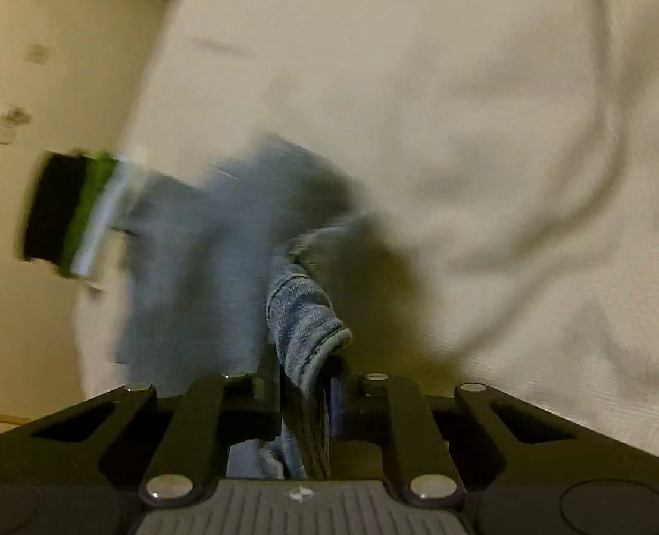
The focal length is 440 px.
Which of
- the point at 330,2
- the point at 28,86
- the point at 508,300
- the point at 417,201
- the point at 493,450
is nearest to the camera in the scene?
the point at 493,450

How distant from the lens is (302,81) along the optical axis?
349 millimetres

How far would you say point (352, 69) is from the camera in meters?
0.29

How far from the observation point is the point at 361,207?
255 mm

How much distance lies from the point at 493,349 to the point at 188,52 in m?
0.72

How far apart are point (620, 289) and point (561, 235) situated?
0.03m

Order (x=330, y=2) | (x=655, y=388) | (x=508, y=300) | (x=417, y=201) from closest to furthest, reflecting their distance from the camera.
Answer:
(x=655, y=388) < (x=508, y=300) < (x=417, y=201) < (x=330, y=2)

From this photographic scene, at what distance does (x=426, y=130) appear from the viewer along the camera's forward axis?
0.734ft

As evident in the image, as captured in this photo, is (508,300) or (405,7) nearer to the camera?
(508,300)

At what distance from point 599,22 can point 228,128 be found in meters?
0.39

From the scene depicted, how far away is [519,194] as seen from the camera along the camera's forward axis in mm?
166

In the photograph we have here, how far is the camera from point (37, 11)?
150.9cm

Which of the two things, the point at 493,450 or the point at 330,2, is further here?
the point at 330,2

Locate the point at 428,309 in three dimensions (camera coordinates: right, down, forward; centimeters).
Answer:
(4.5, 1.9, 19.8)

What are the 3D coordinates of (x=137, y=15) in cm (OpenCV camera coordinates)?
(-95.1, -127.2, 183.2)

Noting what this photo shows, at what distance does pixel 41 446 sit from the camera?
59 mm

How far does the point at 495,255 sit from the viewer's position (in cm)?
17.4

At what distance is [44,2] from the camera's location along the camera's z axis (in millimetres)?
1518

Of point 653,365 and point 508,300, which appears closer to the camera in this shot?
point 653,365

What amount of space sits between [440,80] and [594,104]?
102 millimetres

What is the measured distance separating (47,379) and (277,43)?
77.45 inches

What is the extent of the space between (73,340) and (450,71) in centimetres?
206.6

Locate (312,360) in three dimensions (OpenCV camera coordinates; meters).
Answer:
(-0.005, 0.025, 0.120)
